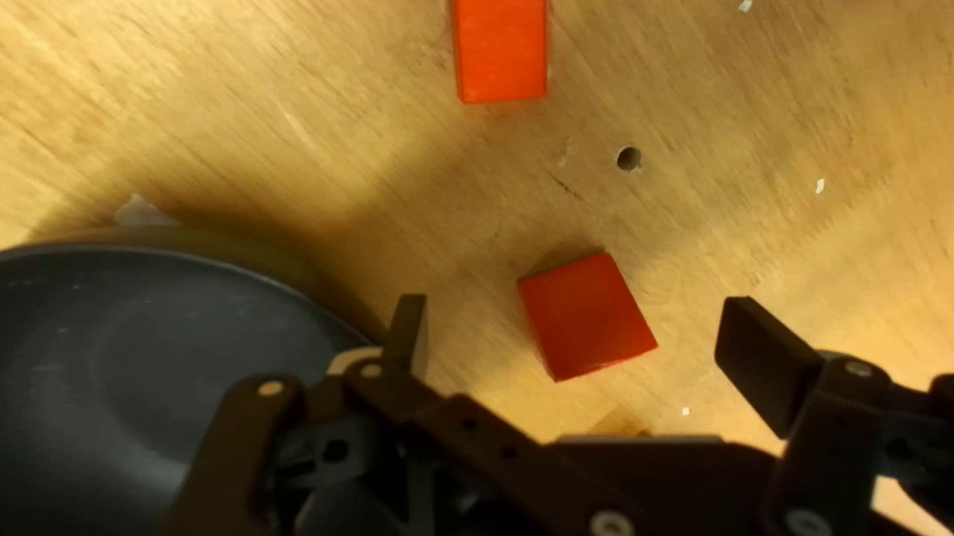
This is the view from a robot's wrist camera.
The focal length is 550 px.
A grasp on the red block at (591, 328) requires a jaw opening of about 40 mm.
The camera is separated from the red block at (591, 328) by 204 mm.
